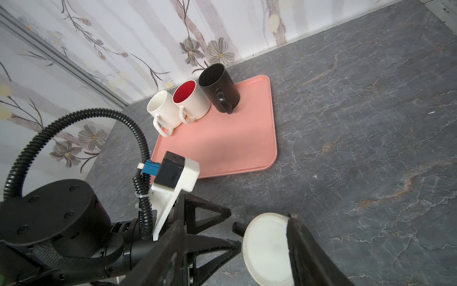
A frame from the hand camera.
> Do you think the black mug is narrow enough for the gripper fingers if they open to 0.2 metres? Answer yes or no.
yes
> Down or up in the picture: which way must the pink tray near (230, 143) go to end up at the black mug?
up
